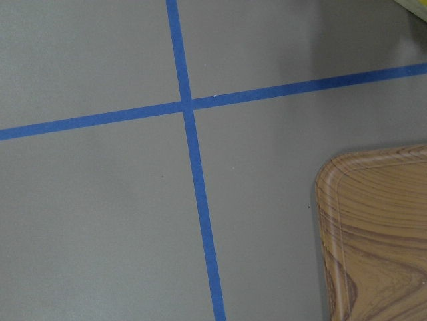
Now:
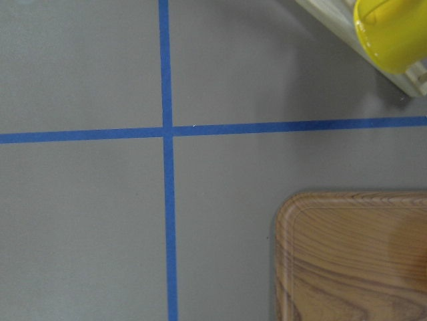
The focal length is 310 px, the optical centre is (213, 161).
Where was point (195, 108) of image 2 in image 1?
[215, 76]
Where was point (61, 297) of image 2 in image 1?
[95, 295]
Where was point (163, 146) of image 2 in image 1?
[184, 122]
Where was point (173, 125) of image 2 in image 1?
[193, 97]
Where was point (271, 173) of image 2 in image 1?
[305, 137]
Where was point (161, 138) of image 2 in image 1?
[181, 113]
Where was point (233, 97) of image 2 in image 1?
[255, 59]
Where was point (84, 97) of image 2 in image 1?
[92, 78]
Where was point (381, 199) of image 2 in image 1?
out of view
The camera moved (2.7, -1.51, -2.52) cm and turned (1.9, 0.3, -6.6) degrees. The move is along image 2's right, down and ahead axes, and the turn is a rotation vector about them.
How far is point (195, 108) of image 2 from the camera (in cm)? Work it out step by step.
In image 1: (215, 76)
Lens distortion: small
Corrected for the turn = (215, 76) rotated by (-1.9, -0.3, 6.6) degrees = (222, 88)
Shift in x = 222 - 195 = 27 px
Pixels from centre = 222 - 213 = 9 px
Depth = (focal length · move right - pixels from centre · move ahead) / shift = (310 · 2.7 - 9 · (-2.52)) / 27 = (837 - (-22.68)) / 27 = 859.68 / 27 = 31.8 cm
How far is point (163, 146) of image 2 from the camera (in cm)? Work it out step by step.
In image 1: (184, 122)
Lens distortion: small
Corrected for the turn = (184, 122) rotated by (-1.9, -0.3, 6.6) degrees = (187, 129)
Shift in x = 187 - 163 = 24 px
Pixels from centre = 187 - 213 = -26 px
Depth = (focal length · move right - pixels from centre · move ahead) / shift = (310 · 2.7 - (-26) · (-2.52)) / 24 = (837 - 65.52) / 24 = 771.48 / 24 = 32.1 cm
